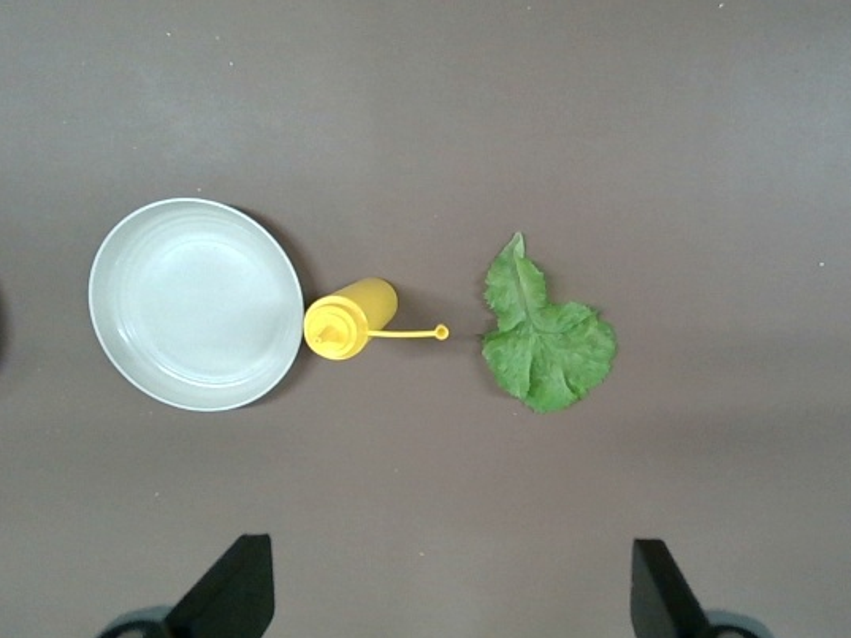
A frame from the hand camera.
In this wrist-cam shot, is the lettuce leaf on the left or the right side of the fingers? right
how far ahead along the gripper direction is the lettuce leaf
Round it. 0.42 meters
